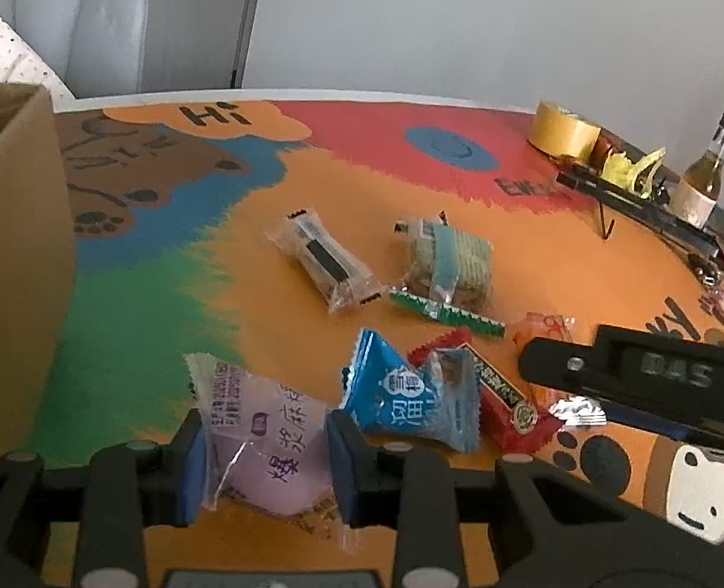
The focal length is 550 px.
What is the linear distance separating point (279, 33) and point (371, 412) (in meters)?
1.878

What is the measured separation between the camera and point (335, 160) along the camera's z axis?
425mm

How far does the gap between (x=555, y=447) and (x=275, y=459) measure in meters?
0.162

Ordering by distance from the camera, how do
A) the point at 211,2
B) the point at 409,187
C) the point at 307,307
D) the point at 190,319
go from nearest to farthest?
the point at 190,319
the point at 307,307
the point at 409,187
the point at 211,2

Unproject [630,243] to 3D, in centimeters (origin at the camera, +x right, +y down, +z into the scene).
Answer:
(26.0, -4.7, 48.1)

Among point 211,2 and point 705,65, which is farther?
point 211,2

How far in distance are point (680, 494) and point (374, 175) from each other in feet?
1.018

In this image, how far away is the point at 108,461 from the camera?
3.40 inches

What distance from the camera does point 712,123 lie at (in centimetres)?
79.4

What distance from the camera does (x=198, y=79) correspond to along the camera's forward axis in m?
1.972

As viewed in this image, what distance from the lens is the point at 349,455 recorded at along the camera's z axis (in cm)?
11.4

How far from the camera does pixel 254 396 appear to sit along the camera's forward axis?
0.139 m

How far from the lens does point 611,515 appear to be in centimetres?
7.9

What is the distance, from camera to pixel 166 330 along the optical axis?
0.233 metres

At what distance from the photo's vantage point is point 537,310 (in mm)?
337

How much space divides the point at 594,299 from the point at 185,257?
280mm

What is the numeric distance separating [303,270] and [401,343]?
0.068 meters

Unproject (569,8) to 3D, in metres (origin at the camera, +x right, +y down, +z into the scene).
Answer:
(0.447, -0.573, 0.959)

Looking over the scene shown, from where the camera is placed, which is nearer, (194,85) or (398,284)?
(398,284)

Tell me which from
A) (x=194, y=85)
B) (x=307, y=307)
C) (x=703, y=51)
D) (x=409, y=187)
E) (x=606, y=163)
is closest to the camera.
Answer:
(x=307, y=307)

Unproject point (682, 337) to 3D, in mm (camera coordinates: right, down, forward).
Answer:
(252, 33, 374)

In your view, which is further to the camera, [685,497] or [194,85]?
[194,85]

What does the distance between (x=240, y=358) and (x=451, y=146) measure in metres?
0.370
